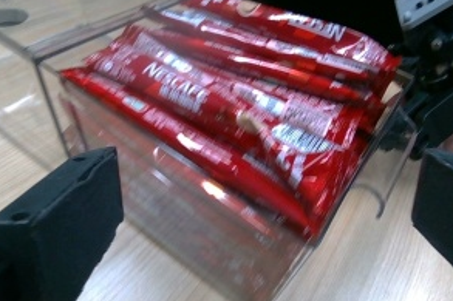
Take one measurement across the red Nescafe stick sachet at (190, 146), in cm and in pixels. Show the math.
Physical size ≈ 1.3 cm
Edges: (185, 155), (200, 132)
Size in the image = √((200 - 185)² + (155 - 132)²) = 27 px
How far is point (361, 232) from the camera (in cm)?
23.8
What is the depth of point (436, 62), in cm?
23.1
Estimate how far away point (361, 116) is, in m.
0.172
